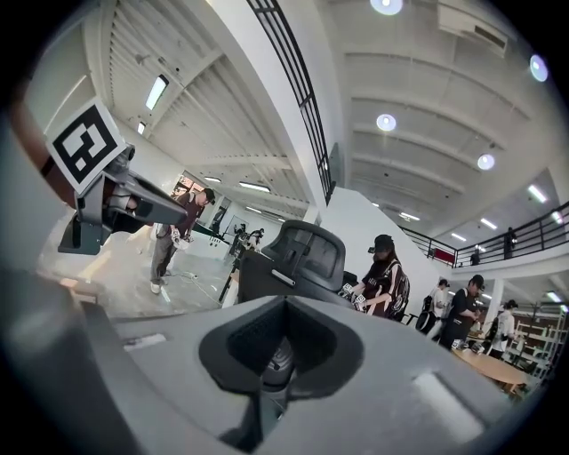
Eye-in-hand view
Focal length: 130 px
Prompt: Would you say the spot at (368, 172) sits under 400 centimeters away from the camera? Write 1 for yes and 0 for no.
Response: 0

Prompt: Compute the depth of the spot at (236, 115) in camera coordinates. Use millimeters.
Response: 1563 millimeters.

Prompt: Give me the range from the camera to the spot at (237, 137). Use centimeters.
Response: 203.1 centimeters.

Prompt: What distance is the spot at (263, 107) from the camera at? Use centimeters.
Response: 110.7 centimeters.

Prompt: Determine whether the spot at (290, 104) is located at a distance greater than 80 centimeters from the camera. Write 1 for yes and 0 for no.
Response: 1

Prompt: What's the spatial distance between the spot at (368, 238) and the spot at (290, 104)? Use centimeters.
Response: 318.3 centimeters.

